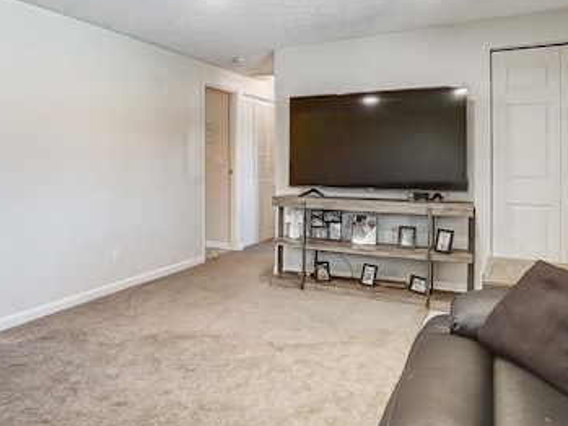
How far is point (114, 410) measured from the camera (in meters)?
2.23

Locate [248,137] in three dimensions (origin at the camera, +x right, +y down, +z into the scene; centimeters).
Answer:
(-51, -104, 652)

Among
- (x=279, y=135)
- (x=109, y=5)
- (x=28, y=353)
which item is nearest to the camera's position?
(x=28, y=353)

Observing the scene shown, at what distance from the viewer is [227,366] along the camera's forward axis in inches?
110

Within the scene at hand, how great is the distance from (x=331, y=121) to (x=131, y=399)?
3.07 meters

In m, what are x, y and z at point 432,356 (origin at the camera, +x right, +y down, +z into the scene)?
(0.48, 0.48, 1.80)

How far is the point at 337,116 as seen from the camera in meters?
4.53

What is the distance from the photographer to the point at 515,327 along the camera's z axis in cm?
183

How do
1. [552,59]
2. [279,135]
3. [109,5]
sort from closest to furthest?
[109,5] → [552,59] → [279,135]

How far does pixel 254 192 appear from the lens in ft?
22.4

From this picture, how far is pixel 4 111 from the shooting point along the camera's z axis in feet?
9.90

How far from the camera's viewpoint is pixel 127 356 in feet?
9.28

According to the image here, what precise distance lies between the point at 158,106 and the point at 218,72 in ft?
4.37

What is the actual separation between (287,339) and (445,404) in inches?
75.9

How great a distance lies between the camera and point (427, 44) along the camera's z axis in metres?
4.45

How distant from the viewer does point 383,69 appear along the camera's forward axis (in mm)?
4579

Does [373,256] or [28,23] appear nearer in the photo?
[28,23]

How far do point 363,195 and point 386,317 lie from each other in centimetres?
127

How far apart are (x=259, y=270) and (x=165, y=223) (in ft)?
3.74

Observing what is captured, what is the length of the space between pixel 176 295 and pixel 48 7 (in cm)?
257

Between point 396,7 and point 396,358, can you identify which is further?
point 396,7

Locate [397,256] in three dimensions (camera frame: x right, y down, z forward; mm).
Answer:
(907, 345, 4295)

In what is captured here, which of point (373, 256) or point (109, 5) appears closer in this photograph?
point (109, 5)
